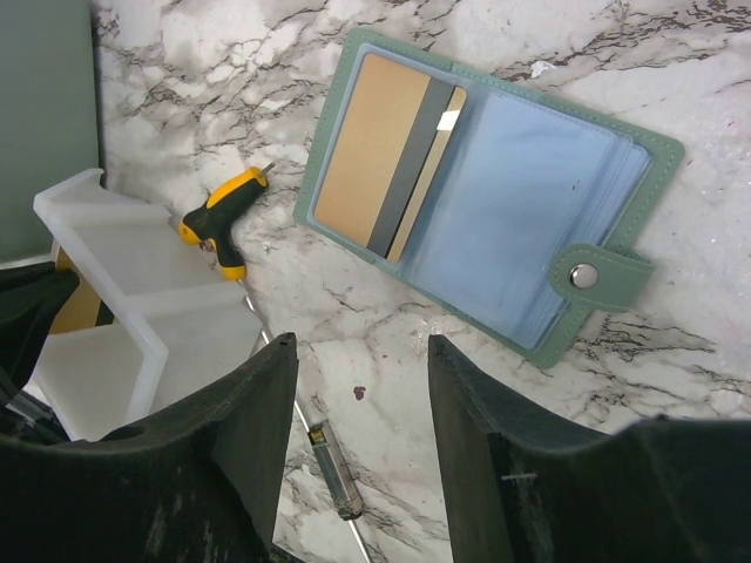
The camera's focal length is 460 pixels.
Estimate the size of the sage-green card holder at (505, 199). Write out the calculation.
True span: about 17.0 cm
Edge pixels: (311, 148), (653, 268)
Span in the image = sqrt((653 - 311)^2 + (268 - 148)^2) = 362 px
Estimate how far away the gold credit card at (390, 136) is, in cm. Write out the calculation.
True span: about 8.5 cm
Edge pixels: (348, 237), (418, 70)
Span in the image = sqrt((418 - 348)^2 + (237 - 70)^2) = 181 px
Depth = focal length * true span / span in the image = 460 * 8.5 / 181 = 21.6 cm
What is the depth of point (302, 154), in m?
0.260
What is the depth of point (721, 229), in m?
0.168
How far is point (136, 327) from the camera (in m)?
0.233
